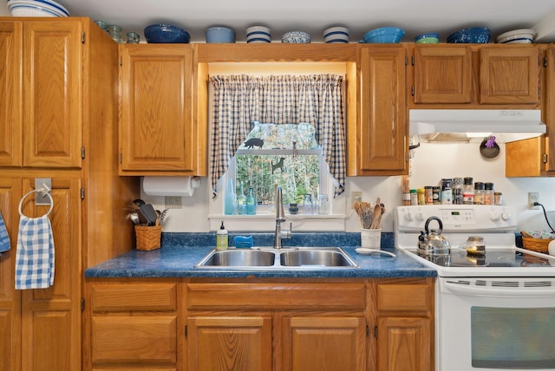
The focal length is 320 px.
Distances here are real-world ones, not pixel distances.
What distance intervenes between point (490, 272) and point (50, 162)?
226 centimetres

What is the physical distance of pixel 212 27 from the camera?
2029 mm

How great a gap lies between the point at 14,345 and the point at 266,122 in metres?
1.84

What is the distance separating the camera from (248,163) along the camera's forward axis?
2389mm

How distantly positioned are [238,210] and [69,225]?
3.43 ft

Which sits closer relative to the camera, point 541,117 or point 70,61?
point 70,61

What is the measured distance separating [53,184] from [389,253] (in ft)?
6.17

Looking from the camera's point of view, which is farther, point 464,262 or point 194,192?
point 194,192

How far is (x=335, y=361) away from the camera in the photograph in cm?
160

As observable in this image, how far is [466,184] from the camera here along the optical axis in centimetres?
221

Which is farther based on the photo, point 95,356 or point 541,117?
point 541,117

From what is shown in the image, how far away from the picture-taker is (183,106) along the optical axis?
194 cm

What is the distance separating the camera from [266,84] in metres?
2.22

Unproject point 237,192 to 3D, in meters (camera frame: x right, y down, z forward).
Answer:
(-0.30, 0.05, 2.38)

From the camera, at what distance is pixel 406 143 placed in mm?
1960

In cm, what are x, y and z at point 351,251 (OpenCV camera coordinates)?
(48, 43, 208)

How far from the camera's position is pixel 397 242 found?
216 cm

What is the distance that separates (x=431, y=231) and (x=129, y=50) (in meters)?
2.15

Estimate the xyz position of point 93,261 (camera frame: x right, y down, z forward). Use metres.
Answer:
(-0.97, 0.40, 1.69)

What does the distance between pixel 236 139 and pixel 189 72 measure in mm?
523

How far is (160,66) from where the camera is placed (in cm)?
194
